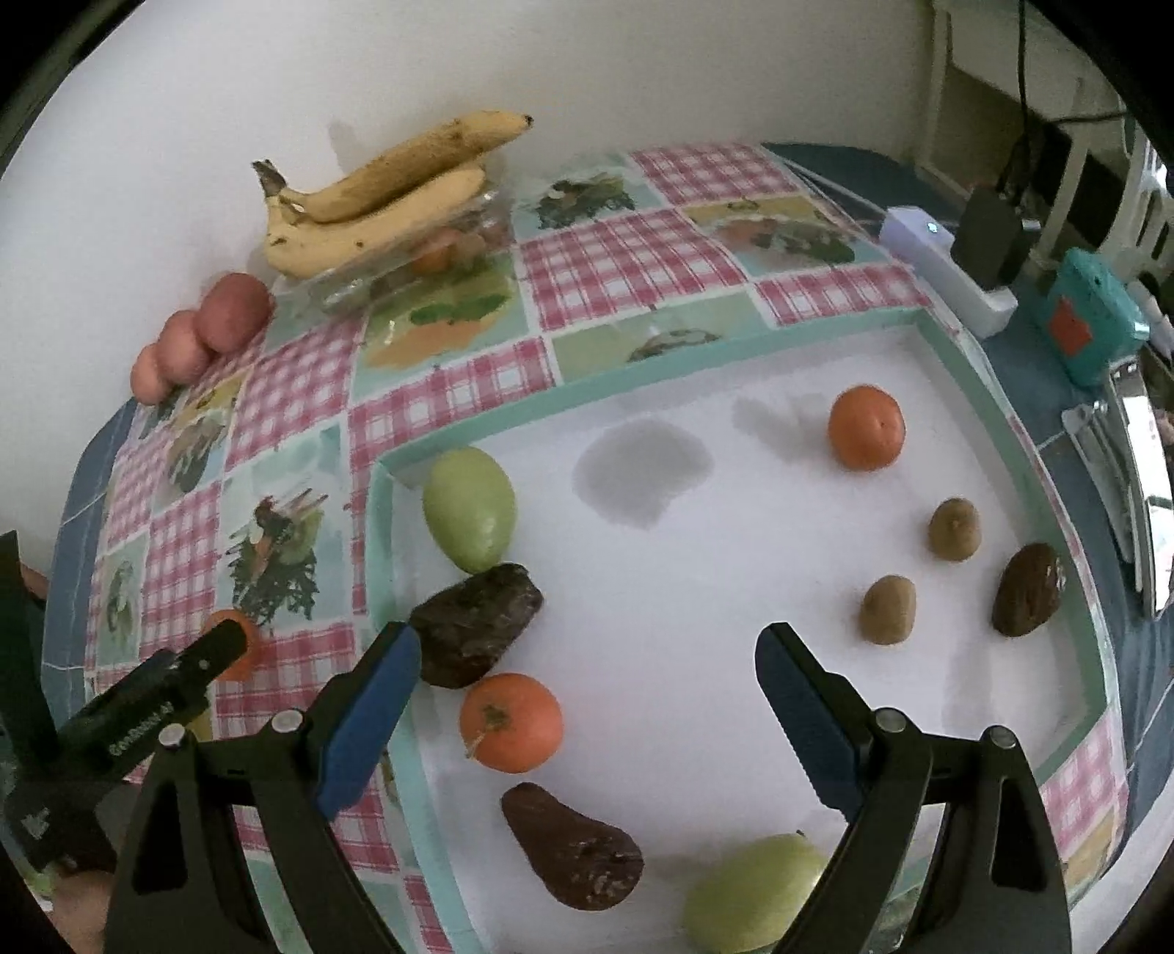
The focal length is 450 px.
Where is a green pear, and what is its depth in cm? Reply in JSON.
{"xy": [470, 508], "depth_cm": 16.4}
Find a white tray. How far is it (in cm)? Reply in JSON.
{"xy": [642, 637], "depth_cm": 16.6}
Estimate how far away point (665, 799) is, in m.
0.139
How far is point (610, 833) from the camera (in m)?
0.121
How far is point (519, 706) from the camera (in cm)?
13.5
